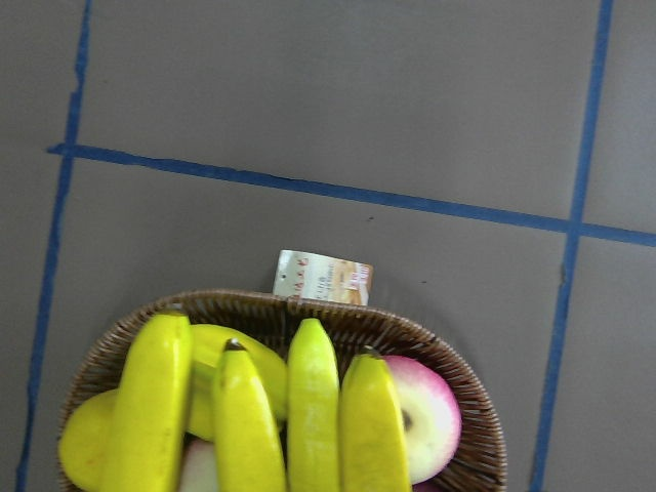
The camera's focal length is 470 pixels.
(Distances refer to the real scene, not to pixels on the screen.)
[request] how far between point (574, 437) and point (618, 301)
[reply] I'd say 4 inches.
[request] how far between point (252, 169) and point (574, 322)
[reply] I'd say 11 inches.
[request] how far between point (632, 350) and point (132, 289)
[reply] I'd say 16 inches.
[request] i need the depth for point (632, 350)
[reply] Its depth is about 15 inches.
